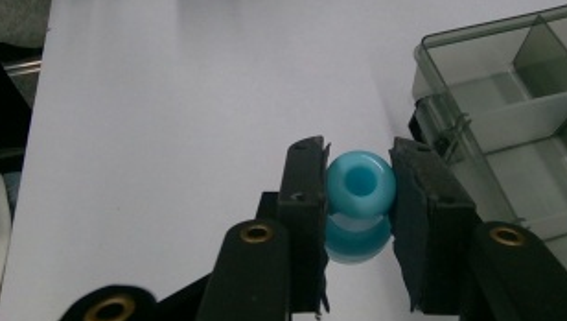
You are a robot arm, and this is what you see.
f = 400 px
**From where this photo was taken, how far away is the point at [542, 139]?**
0.197 metres

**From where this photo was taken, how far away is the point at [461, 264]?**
0.070 metres

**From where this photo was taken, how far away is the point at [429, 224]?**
0.068 metres

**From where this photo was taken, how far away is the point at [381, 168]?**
0.083 metres

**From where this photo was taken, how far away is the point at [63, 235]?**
0.212 metres

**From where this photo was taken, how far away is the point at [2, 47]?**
1.366 metres

